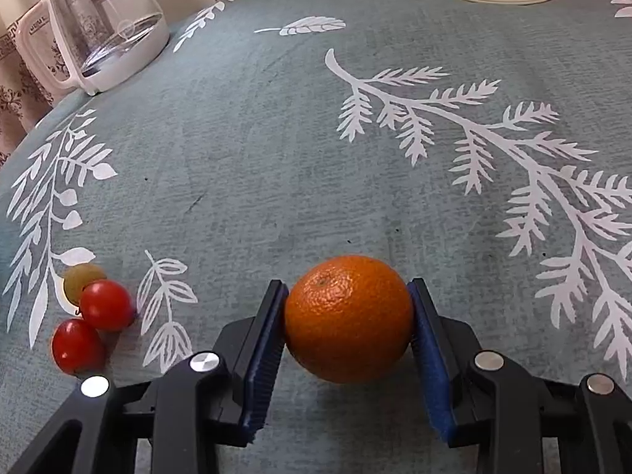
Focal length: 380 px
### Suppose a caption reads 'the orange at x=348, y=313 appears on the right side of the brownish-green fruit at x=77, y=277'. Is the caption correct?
Yes

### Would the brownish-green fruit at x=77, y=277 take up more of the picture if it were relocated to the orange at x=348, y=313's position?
Yes

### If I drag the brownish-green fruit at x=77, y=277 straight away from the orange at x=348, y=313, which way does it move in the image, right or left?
Left

